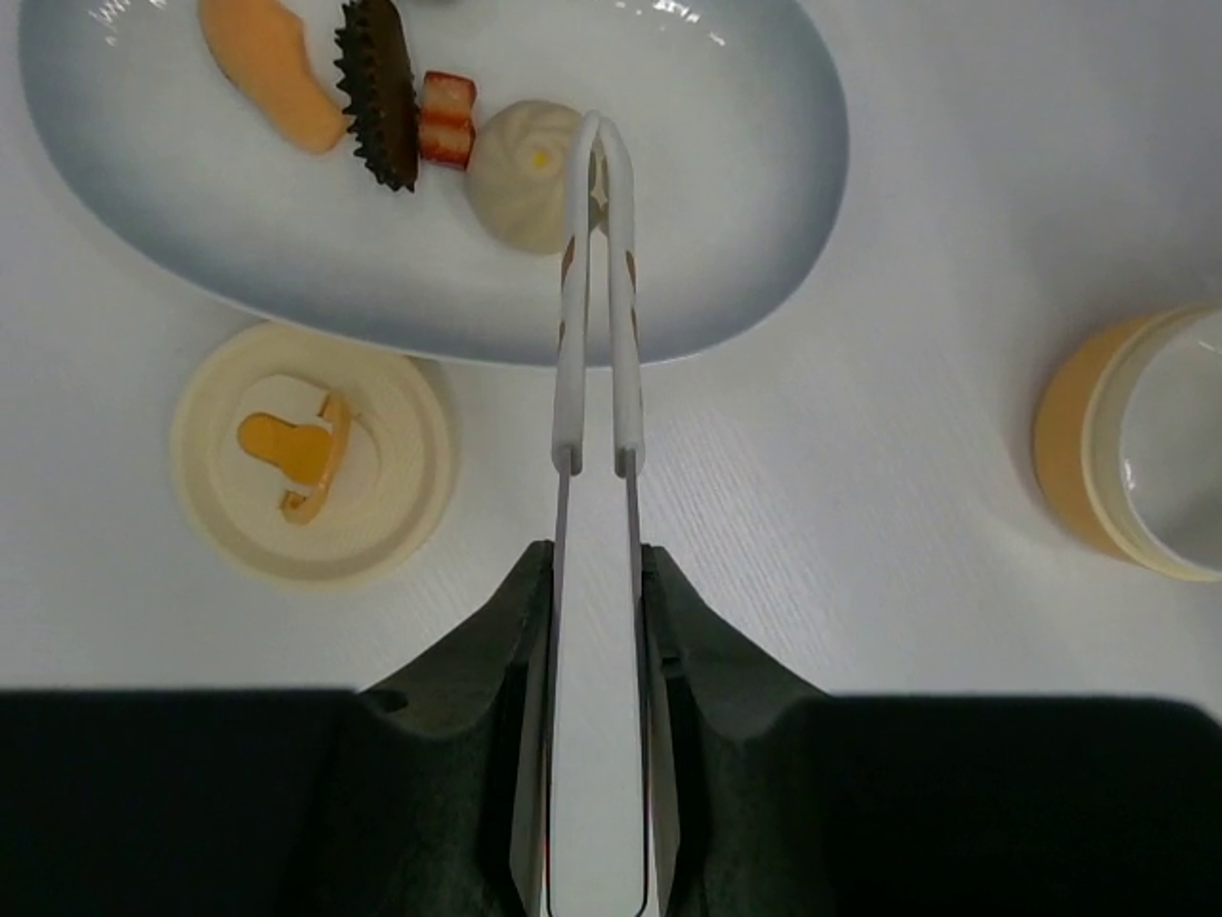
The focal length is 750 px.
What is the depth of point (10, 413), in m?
0.31
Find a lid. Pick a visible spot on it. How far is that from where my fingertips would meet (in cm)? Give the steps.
Where the fingertips would meet: pixel (604, 562), depth ≈ 14.9 cm
Lid: pixel (312, 447), depth ≈ 30.6 cm
Forward = object depth - fingertip depth = 30.6 - 14.9 = 15.7 cm
Right of the fingertips ≈ -12.2 cm
Down from the fingertips ≈ -2.6 cm
Distance = √(forward² + right² + down²) = √(15.7² + (-12.2)² + (-2.6)²) = 20.1 cm
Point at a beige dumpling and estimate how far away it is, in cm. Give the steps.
Pixel: (516, 172)
Edge pixels: (510, 245), (530, 102)
Size in the image = √((530 - 510)² + (245 - 102)²) = 144 px
Real size ≈ 5.4 cm
Distance = focal length × real size / size in the image = 750 × 5.4 / 144 = 28.1 cm
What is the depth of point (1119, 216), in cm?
33.7
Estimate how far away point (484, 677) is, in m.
0.08
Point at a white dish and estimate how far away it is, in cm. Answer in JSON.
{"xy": [722, 96], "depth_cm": 31.4}
